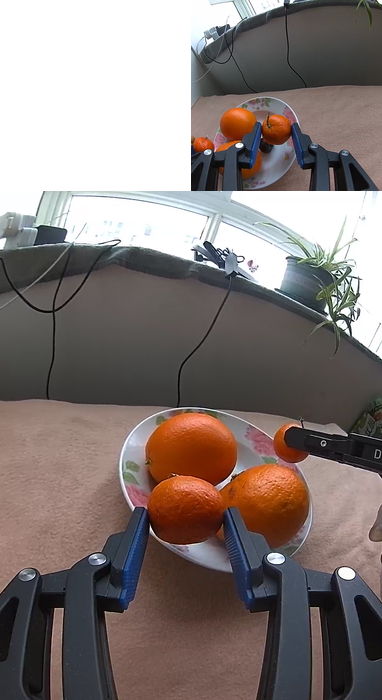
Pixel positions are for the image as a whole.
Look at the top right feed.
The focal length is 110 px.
(1) please estimate depth for the surface at <244, 31>
No need to be exact.
Solution: That's 29 centimeters.
(2) Could you check if the plate at pixel <288, 114> is closer to the camera than 40 centimeters?
Solution: Yes
(3) Judge whether the big oranges at pixel <237, 123> lies more than 30 centimeters away from the camera.
Solution: No
(4) What's the depth to the surface at <338, 17>? No need to be exact.
Solution: It's roughly 21 centimeters from the lens.
(5) camera to the stemmed mandarin at pixel <276, 129> distance pls
No need to be exact.
Solution: Maybe 11 centimeters.
